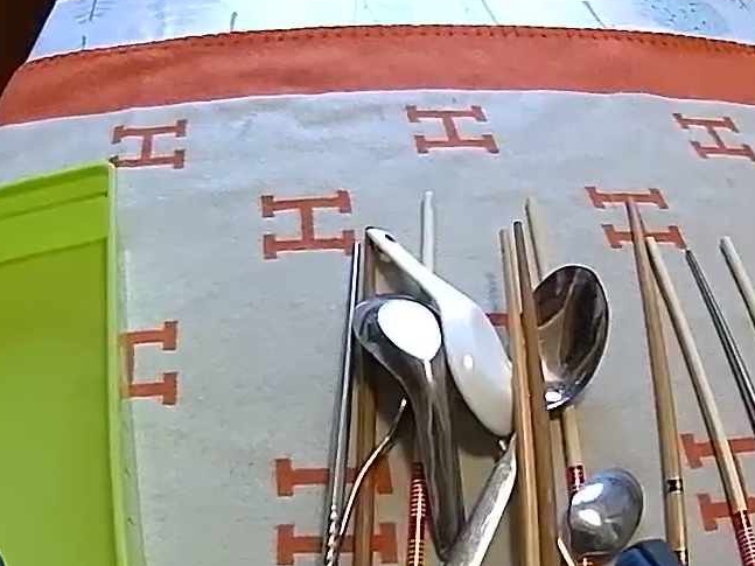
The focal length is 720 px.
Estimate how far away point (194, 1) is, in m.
0.507
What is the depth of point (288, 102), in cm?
41.7
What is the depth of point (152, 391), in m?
0.312
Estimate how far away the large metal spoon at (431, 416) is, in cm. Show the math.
Physical size ~ 9.2 cm
Edges: (386, 297), (464, 502)
Size in pixels = sqrt((464 - 386)**2 + (502 - 297)**2) = 219 px
Depth = focal length * physical size / size in pixels = 720 * 9.2 / 219 = 30.2 cm
